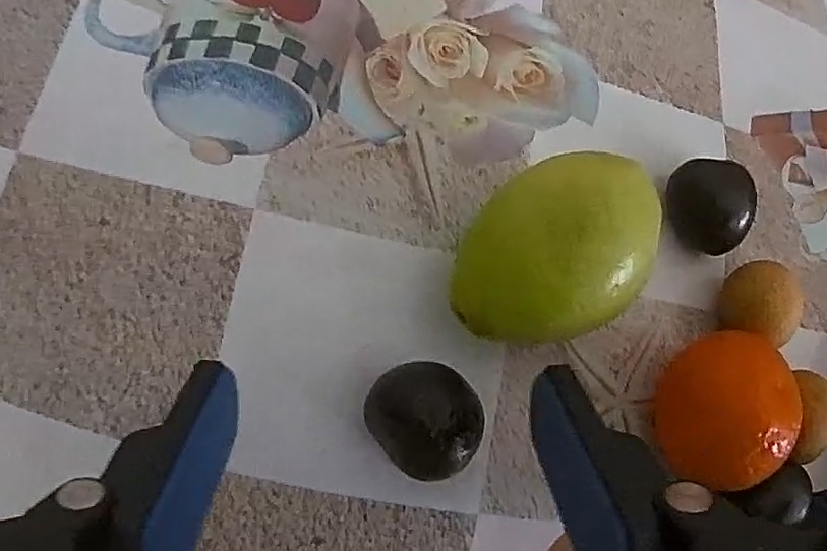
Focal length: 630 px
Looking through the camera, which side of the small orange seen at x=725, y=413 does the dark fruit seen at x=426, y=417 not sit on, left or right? Right
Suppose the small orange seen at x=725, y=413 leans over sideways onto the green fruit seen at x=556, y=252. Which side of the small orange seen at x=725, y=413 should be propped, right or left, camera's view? Left
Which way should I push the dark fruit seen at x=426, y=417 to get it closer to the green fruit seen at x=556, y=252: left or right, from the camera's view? Right
